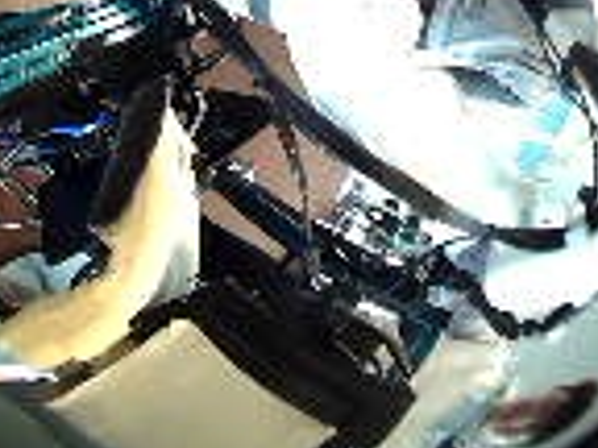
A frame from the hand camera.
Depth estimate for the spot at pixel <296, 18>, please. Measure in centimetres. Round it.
Approximately 27 centimetres
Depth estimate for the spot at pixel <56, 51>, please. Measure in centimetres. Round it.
Approximately 29 centimetres
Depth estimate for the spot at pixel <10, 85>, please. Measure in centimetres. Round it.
Approximately 29 centimetres
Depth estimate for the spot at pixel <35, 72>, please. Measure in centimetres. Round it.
Approximately 30 centimetres
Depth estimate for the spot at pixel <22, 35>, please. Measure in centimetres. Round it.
Approximately 25 centimetres
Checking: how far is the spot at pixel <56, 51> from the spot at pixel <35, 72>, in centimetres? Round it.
Approximately 4 centimetres
